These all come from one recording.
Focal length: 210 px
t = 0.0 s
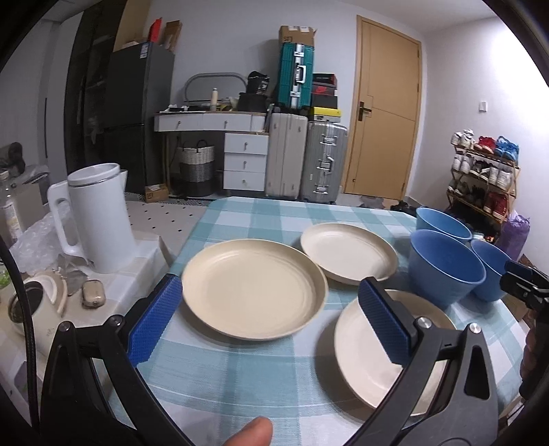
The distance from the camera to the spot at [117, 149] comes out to 1.4 meters.
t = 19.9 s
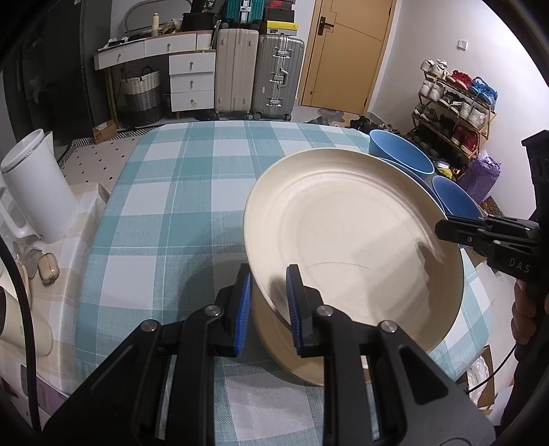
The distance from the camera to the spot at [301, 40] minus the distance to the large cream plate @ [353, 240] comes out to 1.0 meters.
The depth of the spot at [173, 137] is 0.4 meters.
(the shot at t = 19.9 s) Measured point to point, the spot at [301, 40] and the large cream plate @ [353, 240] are 1.6 meters apart.
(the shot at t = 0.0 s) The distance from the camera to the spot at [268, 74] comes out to 1.7 meters.
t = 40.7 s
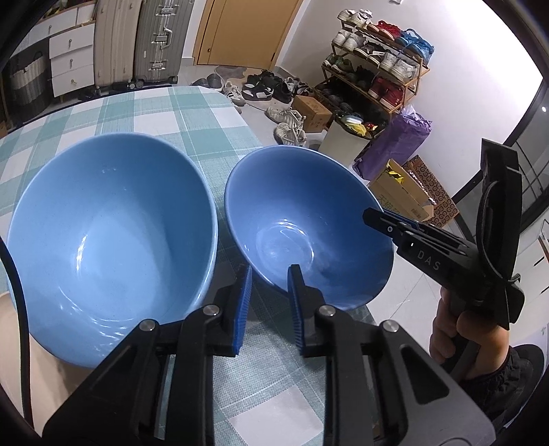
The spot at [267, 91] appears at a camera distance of 1.3 meters.
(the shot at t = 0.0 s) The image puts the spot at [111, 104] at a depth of 1.3 meters.
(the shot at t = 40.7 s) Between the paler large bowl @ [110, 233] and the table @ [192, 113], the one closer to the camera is the paler large bowl.
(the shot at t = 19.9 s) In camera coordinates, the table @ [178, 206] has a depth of 0.3 meters.
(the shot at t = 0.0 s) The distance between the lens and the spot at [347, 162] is 2.1 meters.
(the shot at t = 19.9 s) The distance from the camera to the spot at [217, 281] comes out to 0.2 meters.
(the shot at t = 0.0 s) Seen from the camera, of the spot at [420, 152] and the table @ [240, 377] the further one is the spot at [420, 152].
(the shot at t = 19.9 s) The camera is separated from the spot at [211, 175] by 0.4 meters.
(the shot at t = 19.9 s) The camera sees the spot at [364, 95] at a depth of 2.0 meters.
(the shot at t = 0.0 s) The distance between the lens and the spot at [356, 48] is 1.6 meters.
